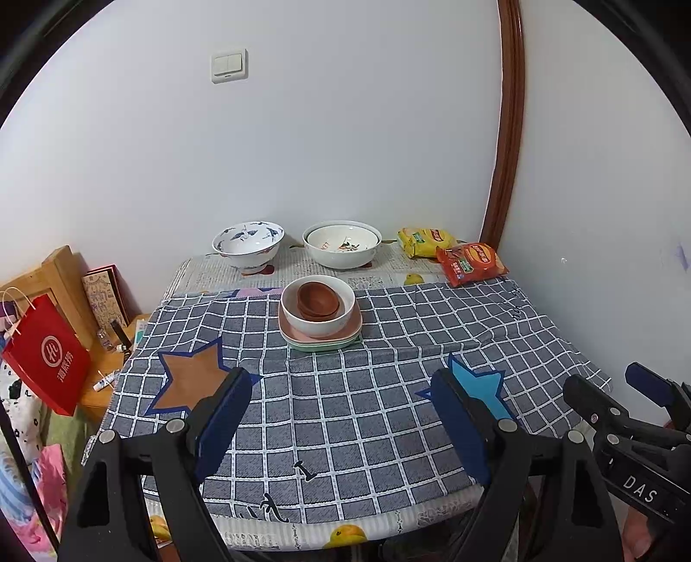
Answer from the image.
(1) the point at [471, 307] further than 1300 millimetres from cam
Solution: nope
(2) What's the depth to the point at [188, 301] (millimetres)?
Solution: 521 millimetres
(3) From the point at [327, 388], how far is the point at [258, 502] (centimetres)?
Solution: 19.5 centimetres
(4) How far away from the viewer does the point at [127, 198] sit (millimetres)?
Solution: 543 millimetres
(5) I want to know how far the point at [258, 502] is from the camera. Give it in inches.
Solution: 9.3 inches
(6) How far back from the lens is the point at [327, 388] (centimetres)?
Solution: 37.9 centimetres
